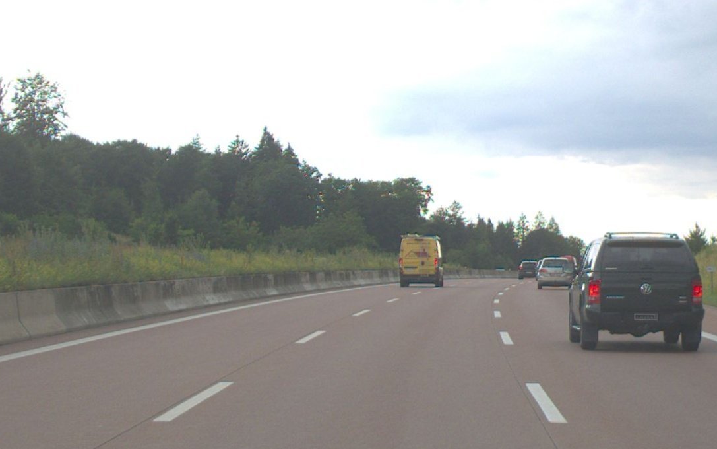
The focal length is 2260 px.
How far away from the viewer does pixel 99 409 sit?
21.1 meters

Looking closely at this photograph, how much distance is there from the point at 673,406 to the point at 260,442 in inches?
224

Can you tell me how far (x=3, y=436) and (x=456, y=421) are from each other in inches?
158

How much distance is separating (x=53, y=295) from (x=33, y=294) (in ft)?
5.52

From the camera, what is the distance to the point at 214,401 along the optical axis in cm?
2222

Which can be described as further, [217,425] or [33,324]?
[33,324]

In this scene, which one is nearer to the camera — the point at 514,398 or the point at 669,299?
the point at 514,398

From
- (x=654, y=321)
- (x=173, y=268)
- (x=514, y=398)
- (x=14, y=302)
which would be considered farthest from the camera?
(x=173, y=268)

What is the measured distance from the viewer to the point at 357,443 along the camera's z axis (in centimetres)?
1767

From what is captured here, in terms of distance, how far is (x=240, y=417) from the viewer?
2009 centimetres

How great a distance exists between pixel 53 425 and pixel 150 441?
171 centimetres

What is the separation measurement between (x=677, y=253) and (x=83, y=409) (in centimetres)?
1456

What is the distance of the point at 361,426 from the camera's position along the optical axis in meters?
19.4

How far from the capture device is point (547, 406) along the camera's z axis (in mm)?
21708

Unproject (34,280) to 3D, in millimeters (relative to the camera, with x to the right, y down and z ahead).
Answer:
(-5537, 948, 38852)

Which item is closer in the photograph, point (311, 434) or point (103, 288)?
point (311, 434)

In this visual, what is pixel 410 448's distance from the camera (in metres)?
17.2

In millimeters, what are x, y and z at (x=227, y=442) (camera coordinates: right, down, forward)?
(-1020, 1684, 17575)

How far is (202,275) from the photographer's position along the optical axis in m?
60.1

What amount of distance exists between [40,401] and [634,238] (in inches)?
560

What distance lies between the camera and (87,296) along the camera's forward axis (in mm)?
43006

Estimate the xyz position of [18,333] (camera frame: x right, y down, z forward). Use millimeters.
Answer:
(-5372, 1714, 35819)

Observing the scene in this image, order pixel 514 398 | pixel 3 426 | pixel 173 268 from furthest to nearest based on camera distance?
1. pixel 173 268
2. pixel 514 398
3. pixel 3 426
